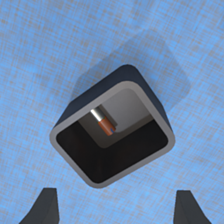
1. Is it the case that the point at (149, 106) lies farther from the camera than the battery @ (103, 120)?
No.
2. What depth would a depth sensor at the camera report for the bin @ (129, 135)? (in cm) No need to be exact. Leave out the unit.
32
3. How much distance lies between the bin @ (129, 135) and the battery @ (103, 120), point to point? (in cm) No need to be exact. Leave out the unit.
4
